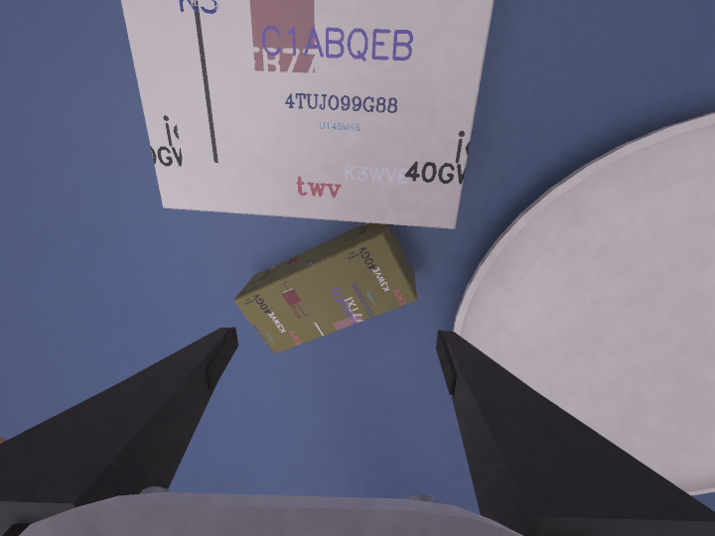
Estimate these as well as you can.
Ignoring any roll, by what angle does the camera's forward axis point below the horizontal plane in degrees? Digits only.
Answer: 64
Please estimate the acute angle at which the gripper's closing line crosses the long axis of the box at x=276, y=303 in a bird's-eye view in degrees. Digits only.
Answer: 27
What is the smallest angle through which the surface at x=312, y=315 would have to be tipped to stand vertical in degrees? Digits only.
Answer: 90
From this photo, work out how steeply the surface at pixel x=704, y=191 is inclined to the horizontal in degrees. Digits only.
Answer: 0
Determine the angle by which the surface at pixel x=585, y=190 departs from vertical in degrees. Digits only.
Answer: 68
